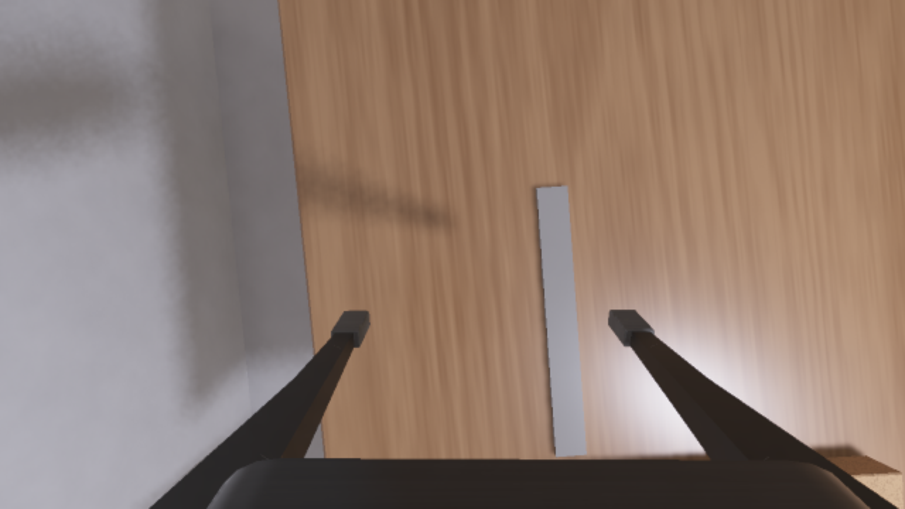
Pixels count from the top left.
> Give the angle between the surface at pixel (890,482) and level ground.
about 1°
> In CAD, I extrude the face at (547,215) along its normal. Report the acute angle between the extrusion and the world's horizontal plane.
about 90°
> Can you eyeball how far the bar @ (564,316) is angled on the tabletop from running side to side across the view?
about 86°
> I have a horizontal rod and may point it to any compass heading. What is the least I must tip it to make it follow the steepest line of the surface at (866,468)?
about 88°
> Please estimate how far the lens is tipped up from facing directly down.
about 1°
